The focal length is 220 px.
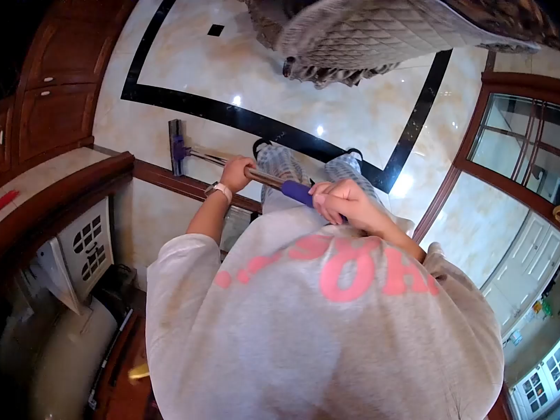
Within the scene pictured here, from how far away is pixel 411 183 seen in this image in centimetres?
124.8

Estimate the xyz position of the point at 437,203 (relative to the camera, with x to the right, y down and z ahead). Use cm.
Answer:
(118.1, -7.1, 129.7)

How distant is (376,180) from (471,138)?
2.795 ft

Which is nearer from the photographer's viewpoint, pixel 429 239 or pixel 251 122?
pixel 251 122

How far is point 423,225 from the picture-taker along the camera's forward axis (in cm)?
135.8

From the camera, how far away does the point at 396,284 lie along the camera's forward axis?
0.181m

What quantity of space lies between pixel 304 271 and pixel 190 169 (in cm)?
119.5

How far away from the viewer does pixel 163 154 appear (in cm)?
116.0

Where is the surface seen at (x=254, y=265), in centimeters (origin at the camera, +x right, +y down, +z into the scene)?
(-3.4, 7.4, 27.7)

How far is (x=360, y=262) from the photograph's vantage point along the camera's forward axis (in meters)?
0.209

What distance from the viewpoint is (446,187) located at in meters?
1.231

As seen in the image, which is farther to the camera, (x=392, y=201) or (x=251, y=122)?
(x=392, y=201)

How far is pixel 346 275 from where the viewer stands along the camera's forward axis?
203 mm

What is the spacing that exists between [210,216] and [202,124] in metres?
0.960

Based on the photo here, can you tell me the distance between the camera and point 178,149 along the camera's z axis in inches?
42.72

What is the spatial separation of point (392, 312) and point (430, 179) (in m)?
1.478

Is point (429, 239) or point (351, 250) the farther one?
point (429, 239)

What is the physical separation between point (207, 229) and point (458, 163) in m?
1.671

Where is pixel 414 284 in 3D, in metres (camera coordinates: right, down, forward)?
(0.138, 0.076, 0.180)

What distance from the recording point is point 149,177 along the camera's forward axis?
1.237 meters

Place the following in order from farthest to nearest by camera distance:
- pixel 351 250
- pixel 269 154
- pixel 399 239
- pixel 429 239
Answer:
pixel 429 239
pixel 269 154
pixel 399 239
pixel 351 250

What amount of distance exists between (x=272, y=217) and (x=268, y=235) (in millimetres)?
32

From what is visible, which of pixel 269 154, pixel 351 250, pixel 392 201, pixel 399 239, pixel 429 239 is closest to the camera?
pixel 351 250
